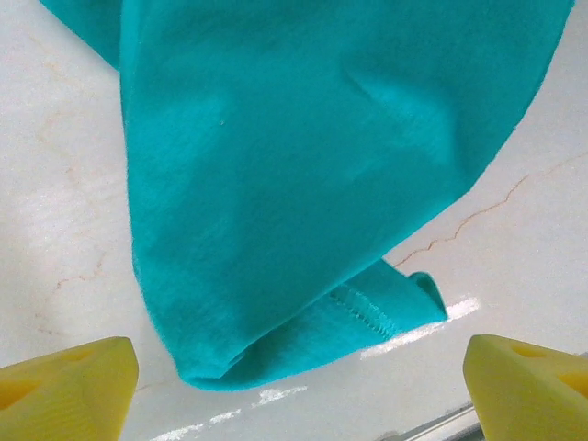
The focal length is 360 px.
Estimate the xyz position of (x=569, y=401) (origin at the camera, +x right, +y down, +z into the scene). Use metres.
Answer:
(0.047, 0.031, 0.061)

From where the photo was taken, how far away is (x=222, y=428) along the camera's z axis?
0.14m

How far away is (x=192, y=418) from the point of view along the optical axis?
0.457 ft

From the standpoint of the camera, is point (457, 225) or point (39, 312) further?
point (457, 225)

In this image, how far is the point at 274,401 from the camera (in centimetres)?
14.4

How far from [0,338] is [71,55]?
0.11 m

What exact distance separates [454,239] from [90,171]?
15.5 centimetres

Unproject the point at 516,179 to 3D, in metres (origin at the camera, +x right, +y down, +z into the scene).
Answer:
(0.104, -0.019, 0.167)

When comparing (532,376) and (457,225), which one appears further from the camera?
(457,225)

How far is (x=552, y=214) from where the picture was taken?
16.8 centimetres

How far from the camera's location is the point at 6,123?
5.47 inches

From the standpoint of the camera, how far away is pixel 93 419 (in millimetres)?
77

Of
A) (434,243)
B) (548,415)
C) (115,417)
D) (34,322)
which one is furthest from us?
(434,243)

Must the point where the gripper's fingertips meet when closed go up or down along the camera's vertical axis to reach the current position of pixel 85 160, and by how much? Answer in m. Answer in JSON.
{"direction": "up", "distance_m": 0.058}

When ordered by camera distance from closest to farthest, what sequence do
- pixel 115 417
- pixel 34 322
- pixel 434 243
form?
pixel 115 417, pixel 34 322, pixel 434 243

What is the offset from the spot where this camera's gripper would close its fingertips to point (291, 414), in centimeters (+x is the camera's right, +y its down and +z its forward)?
(-0.3, 4.4, 5.1)

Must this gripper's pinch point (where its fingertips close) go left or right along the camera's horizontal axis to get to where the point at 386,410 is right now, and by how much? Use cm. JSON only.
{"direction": "right", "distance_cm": 3.7}

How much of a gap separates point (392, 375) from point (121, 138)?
0.487 feet

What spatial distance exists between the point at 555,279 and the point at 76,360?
0.19 meters

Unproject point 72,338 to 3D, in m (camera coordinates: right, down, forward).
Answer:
(-0.084, 0.045, 0.136)

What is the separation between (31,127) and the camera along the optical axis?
140mm

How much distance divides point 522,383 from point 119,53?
6.39 inches

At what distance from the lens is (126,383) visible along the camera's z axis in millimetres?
91

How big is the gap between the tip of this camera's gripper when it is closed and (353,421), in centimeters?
7.6

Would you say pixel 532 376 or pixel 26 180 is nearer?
pixel 532 376

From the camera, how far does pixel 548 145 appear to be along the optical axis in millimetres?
171
